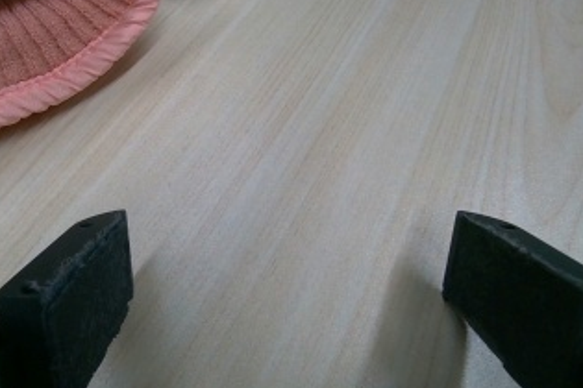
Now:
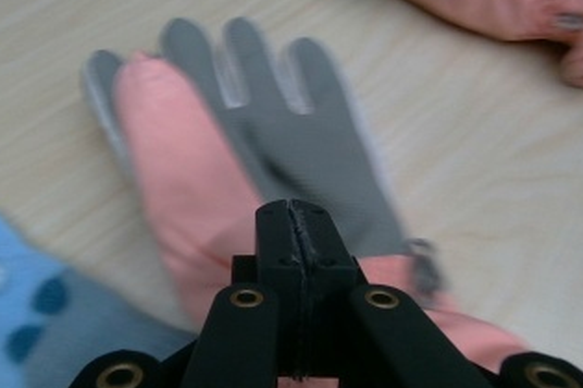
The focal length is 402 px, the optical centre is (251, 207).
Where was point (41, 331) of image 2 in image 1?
out of view
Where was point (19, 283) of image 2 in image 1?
out of view
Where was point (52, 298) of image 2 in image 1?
out of view
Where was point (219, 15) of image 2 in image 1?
out of view
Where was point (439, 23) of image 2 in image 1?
out of view
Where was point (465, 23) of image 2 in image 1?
out of view
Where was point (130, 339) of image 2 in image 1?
out of view
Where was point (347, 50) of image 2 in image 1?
out of view
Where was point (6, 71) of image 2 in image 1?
out of view
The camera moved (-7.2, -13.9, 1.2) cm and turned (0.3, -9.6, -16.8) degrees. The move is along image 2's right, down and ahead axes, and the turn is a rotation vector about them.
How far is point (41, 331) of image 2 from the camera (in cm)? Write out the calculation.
Match in image 1: out of view, so can't triangulate
Estimated depth ≈ 15.3 cm
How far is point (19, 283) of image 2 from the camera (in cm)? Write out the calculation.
Match in image 1: out of view, so can't triangulate
Estimated depth ≈ 16.2 cm
